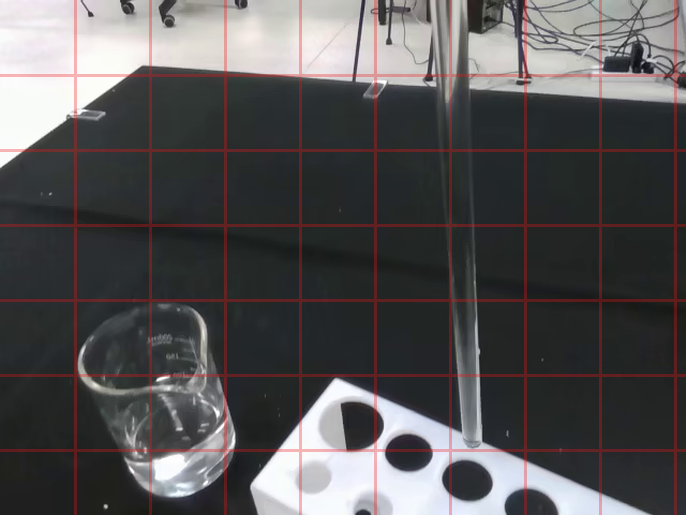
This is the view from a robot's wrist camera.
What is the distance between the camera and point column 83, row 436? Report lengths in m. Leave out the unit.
0.434

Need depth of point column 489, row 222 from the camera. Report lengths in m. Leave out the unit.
0.584

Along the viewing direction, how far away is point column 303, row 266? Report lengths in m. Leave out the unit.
0.554

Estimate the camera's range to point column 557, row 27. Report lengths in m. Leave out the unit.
2.949

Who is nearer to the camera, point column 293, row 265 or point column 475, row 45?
point column 293, row 265

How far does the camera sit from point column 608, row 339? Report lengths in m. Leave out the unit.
0.466

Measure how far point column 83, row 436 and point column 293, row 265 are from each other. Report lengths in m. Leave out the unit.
0.209

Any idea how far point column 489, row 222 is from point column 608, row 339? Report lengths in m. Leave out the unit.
0.158

